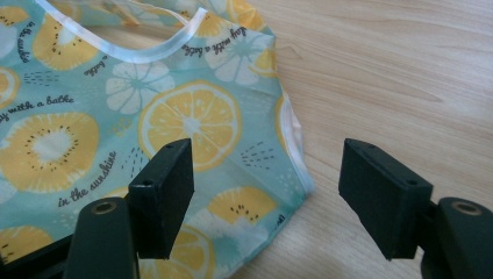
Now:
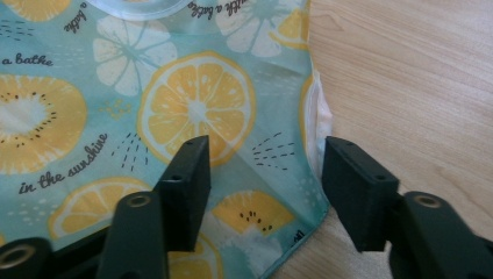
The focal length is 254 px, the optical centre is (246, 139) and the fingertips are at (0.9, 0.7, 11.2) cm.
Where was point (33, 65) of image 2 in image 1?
[59, 104]
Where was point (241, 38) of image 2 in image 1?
[226, 71]
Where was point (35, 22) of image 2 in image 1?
[60, 71]
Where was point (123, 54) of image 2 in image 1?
[131, 86]
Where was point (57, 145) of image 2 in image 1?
[79, 166]
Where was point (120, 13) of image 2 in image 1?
[132, 59]
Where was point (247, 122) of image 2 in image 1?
[235, 134]
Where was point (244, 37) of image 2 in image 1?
[229, 70]
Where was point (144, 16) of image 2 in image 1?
[149, 59]
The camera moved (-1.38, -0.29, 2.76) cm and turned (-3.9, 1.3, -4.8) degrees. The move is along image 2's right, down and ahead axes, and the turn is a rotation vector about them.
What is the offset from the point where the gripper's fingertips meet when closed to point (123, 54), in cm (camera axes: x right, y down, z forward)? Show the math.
In image 1: (131, 86)
Lens distortion: small, but there's too little parallax to triangulate reliably
Estimated depth ≈ 12.2 cm
Right of the camera = (x - centre x) · depth / focal length = (123 - 246) · 12.2 / 254 = -5.9 cm
Down from the camera = (y - centre y) · depth / focal length = (54 - 139) · 12.2 / 254 = -4.1 cm
From the fingertips = (right, down, depth) - fingertips = (-5.9, -4.1, 12.2) - (0.9, 0.7, 11.2) = (-6.8, -4.8, 1.0) cm
Would closing now pinch that exact spot? no
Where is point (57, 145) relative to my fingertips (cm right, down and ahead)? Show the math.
In image 1: (79, 166)
Lens distortion: small
Corrected for the turn = (79, 166) rotated by (3.9, -1.3, 4.8) degrees = (70, 134)
Shift in x = 70 - 57 = 13 px
Pixels from centre = 70 - 246 = -176 px
Depth = (focal length · move right - pixels from centre · move ahead) / shift = (254 · (-1.38) - (-176) · 2.76) / 13 = (-350.52 - (-485.76)) / 13 = 135.24 / 13 = 10.4 cm
Right of the camera = (x - centre x) · depth / focal length = (57 - 246) · 10.4 / 254 = -7.7 cm
Down from the camera = (y - centre y) · depth / focal length = (145 - 139) · 10.4 / 254 = 0.2 cm
From the fingertips = (right, down, depth) - fingertips = (-7.7, 0.2, 10.4) - (0.9, 0.7, 11.2) = (-8.6, -0.5, -0.8) cm
Would closing now pinch that exact spot? no
